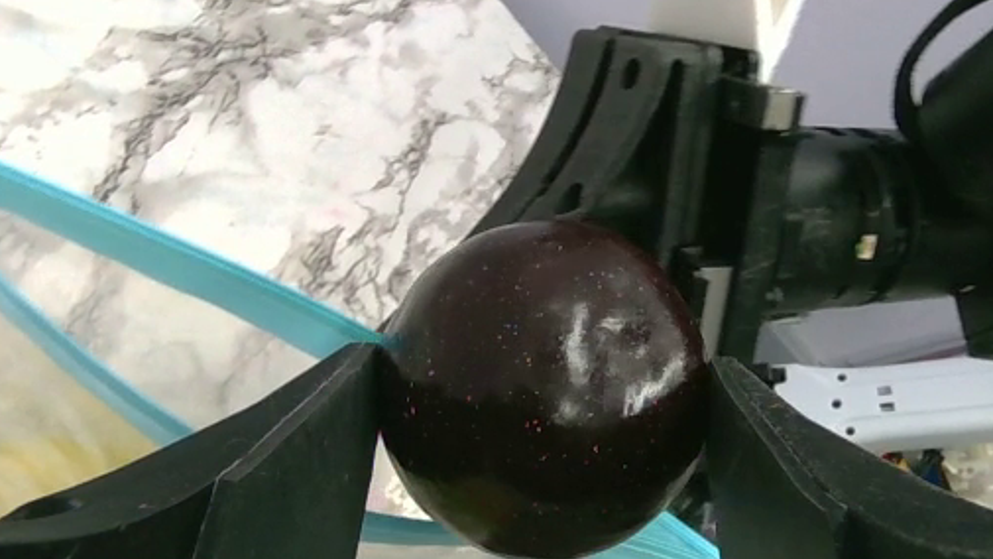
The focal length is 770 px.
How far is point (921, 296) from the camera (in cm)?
24.2
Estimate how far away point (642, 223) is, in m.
0.191
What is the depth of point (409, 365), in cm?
13.2
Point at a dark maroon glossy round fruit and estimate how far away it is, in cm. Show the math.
Pixel: (549, 390)
Edge pixels: (543, 221), (543, 558)
Size in pixels = 558 − 221 = 337 px
Physical size ≈ 5.9 cm
Depth = focal length × physical size ÷ size in pixels = 770 × 5.9 ÷ 337 = 13.5 cm
